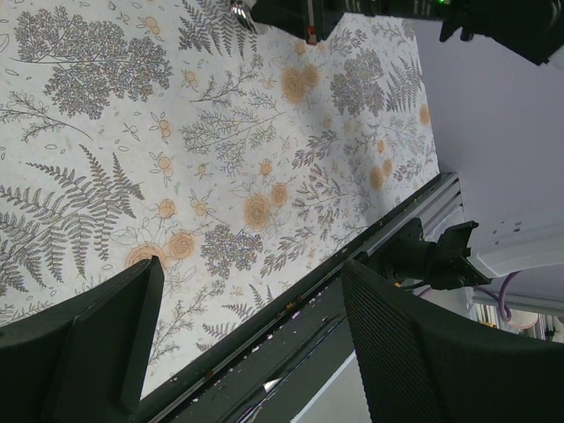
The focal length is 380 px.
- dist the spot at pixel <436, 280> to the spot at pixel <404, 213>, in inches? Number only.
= 5.9
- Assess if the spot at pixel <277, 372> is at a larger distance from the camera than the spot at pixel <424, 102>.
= Nope
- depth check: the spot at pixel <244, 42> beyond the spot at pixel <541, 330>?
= Nope
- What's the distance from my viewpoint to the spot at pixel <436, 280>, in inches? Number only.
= 22.8
